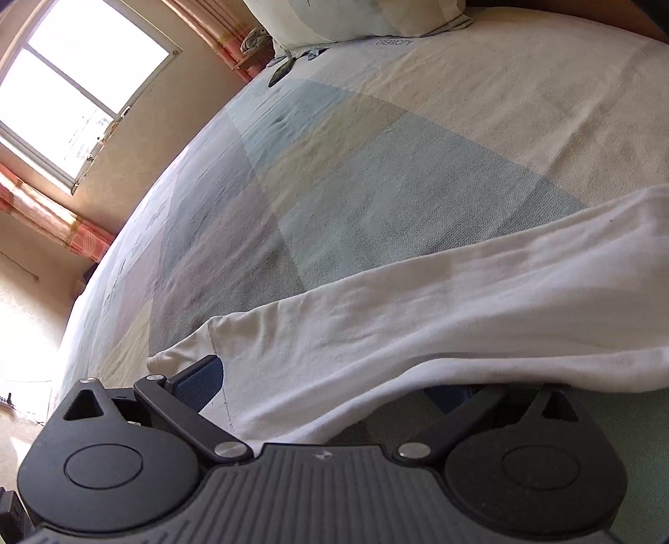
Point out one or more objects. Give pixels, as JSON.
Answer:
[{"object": "long sleeve", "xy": [460, 310]}]

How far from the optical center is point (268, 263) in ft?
0.907

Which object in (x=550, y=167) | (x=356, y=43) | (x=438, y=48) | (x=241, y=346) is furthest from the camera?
(x=356, y=43)

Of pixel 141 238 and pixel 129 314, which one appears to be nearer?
pixel 129 314

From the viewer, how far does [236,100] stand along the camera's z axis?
3.307 feet

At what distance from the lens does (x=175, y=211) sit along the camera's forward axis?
23.19 inches

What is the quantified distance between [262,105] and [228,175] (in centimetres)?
28.6

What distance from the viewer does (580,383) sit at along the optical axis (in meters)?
0.071

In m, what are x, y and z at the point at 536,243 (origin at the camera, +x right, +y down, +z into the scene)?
(0.113, -0.023, 0.137)

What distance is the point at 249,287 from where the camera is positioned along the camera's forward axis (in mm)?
278

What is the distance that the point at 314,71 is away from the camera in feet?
1.706

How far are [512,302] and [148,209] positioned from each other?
1.068 m

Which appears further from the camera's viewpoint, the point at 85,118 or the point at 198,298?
the point at 85,118

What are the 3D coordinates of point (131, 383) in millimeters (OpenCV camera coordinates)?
(-267, 134, 360)

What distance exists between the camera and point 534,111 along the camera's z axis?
0.551ft

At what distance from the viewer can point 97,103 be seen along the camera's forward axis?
1.558m

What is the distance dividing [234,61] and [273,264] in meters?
2.065

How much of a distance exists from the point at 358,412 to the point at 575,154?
20.1 centimetres
